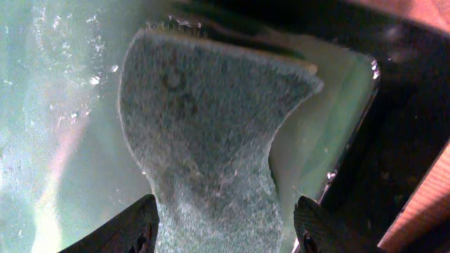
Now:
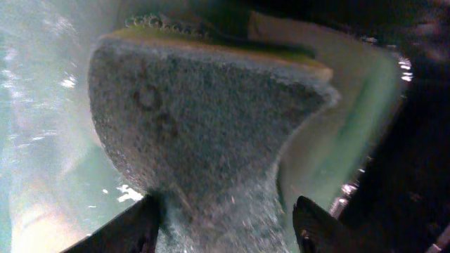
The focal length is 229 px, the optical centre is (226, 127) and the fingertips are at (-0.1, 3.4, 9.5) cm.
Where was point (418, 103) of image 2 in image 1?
[385, 98]
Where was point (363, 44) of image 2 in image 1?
[341, 48]
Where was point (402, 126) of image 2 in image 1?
[374, 115]
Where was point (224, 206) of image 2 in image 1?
[229, 178]
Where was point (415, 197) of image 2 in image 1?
[386, 175]
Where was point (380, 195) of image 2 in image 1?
[356, 175]
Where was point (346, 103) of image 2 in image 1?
[331, 97]
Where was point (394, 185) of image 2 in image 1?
[367, 165]
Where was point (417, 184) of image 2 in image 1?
[386, 165]
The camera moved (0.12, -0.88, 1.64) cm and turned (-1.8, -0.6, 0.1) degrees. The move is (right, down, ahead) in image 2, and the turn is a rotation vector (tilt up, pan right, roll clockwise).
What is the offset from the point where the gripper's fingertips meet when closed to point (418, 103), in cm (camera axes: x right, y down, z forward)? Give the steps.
Match in image 1: (385, 98)
Lens distortion: small
Without the rotation = (385, 98) rotated by (1.8, 0.6, -0.1) degrees = (389, 90)
Disparity in x = 389 − 418 = -29 px
Pixels from centre = 389 − 226 = 163 px
Depth = (focal length × move right − pixels from centre × move ahead) / disparity = (229 × 0.12 − 163 × 1.64) / (-29) = (27.48 − 267.32) / (-29) = -239.84 / (-29) = 8.3 cm
Right of the camera = (x − centre x) × depth / focal length = (418 − 226) × 8.3 / 229 = 7.0 cm
Down from the camera = (y − centre y) × depth / focal length = (103 − 127) × 8.3 / 229 = -0.9 cm
From the fingertips = (right, down, depth) − fingertips = (7.0, -0.9, 8.3) − (-0.1, 3.4, 9.5) = (7.1, -4.3, -1.2) cm
Would closing now pinch that exact spot? no
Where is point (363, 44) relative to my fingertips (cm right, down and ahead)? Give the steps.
Match in image 1: (341, 48)
Lens distortion: small
Without the rotation = (341, 48) rotated by (1.8, 0.6, -0.1) degrees = (345, 39)
Disparity in x = 345 − 363 = -18 px
Pixels from centre = 345 − 226 = 119 px
Depth = (focal length × move right − pixels from centre × move ahead) / disparity = (229 × 0.12 − 119 × 1.64) / (-18) = (27.48 − 195.16) / (-18) = -167.68 / (-18) = 9.3 cm
Right of the camera = (x − centre x) × depth / focal length = (363 − 226) × 9.3 / 229 = 5.6 cm
Down from the camera = (y − centre y) × depth / focal length = (44 − 127) × 9.3 / 229 = -3.4 cm
From the fingertips = (right, down, depth) − fingertips = (5.6, -3.4, 9.3) − (-0.1, 3.4, 9.5) = (5.7, -6.8, -0.2) cm
Would closing now pinch that exact spot? no
